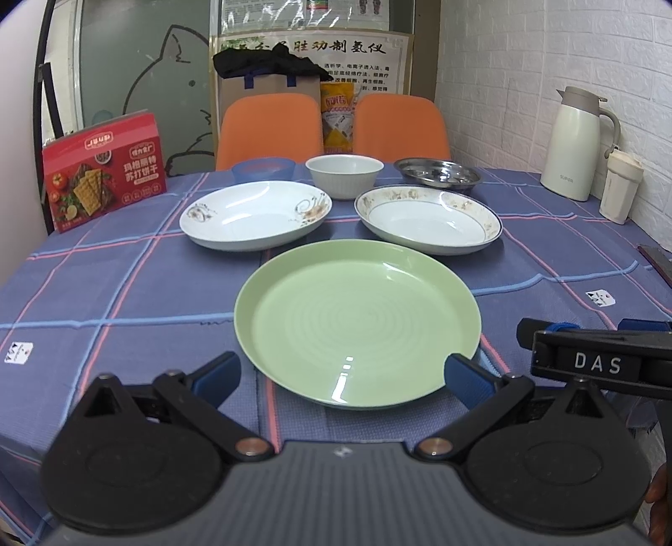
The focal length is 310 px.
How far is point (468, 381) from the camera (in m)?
0.113
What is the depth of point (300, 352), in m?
0.205
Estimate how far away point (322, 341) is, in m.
0.214
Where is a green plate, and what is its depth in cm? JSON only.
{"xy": [351, 323], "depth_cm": 23.0}
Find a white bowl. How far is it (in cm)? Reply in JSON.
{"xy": [344, 175], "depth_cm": 39.3}
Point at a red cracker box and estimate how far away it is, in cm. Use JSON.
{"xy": [103, 167], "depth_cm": 37.6}
